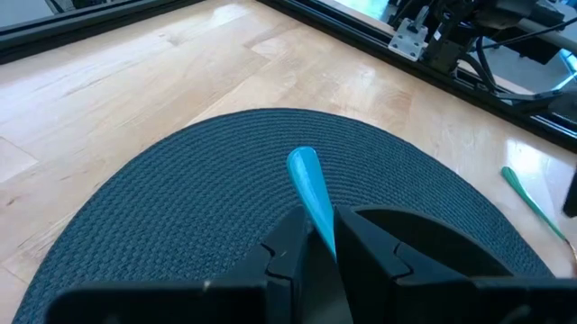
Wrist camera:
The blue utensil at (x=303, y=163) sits 2.6 cm from the gripper's fingertips.
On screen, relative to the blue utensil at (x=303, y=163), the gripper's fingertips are lower.
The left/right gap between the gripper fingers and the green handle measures 24.8 cm right.
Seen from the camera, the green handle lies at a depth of 34.4 cm.
